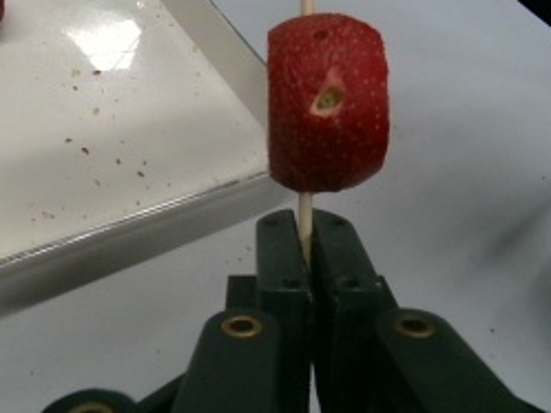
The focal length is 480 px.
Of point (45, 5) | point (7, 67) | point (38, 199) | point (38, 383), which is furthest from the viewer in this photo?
point (45, 5)

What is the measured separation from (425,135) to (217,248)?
13.8 cm

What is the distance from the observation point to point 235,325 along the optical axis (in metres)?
0.07

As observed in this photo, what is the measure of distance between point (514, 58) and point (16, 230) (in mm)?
339

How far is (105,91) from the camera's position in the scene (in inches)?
7.09

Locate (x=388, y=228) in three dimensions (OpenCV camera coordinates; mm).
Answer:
(45, 9, 197)

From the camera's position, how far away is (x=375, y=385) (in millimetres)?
70

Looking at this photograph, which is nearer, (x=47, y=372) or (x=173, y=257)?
(x=47, y=372)

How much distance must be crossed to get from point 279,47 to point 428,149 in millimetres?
180

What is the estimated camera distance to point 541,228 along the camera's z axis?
0.767 ft

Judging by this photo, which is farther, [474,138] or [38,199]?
[474,138]

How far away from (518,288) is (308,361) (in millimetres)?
157

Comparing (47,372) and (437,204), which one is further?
(437,204)

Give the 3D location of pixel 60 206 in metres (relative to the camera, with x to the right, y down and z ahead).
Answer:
(-0.066, 0.000, 0.145)

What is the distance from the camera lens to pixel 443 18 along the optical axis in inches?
13.65

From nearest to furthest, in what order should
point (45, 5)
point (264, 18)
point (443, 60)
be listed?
point (45, 5) → point (264, 18) → point (443, 60)

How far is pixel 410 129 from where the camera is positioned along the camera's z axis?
0.25m

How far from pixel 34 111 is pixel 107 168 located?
34mm

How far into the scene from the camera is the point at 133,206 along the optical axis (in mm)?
155

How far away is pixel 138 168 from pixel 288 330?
0.11 m

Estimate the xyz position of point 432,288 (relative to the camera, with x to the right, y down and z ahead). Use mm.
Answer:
(60, 31, 185)

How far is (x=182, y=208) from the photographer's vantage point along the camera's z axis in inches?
5.79

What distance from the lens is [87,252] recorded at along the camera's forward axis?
14.2 cm
